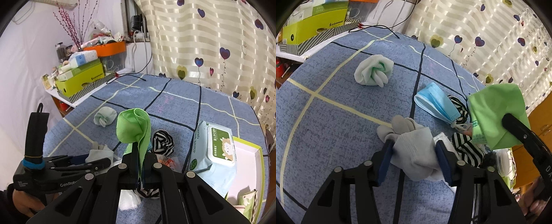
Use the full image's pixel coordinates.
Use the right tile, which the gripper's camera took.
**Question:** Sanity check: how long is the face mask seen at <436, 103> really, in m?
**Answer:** approximately 0.085 metres

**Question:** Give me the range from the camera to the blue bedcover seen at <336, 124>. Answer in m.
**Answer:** approximately 0.111 metres

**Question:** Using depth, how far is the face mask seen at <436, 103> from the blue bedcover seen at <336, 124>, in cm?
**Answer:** approximately 16.2 centimetres

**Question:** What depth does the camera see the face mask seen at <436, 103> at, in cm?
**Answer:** approximately 18.4 centimetres

